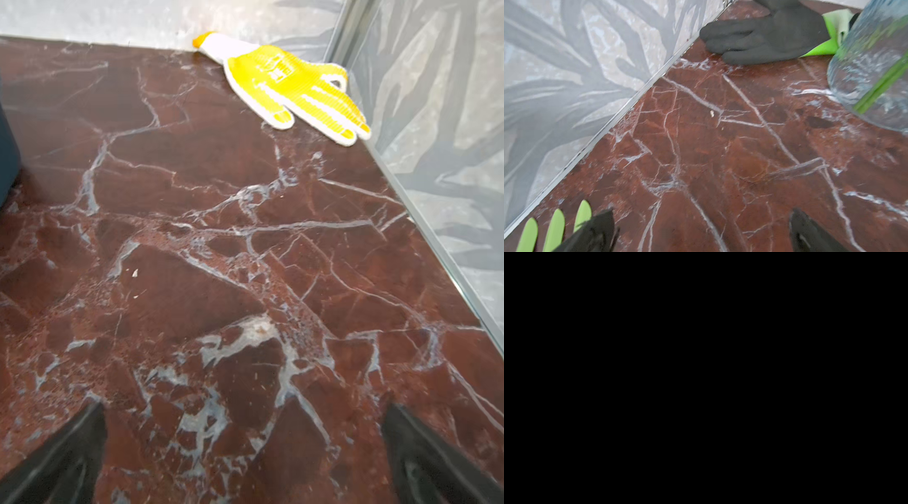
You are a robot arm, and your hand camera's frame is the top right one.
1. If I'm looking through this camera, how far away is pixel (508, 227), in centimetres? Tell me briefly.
Pixel (508, 227) lies at roughly 22 centimetres from the camera.
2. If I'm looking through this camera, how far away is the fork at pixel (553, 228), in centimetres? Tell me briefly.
The fork at pixel (553, 228) lies at roughly 17 centimetres from the camera.
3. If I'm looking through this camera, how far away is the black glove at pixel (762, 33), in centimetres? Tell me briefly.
The black glove at pixel (762, 33) lies at roughly 25 centimetres from the camera.
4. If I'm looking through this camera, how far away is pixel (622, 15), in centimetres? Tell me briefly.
Pixel (622, 15) lies at roughly 23 centimetres from the camera.
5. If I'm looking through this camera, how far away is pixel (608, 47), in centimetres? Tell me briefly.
Pixel (608, 47) lies at roughly 23 centimetres from the camera.
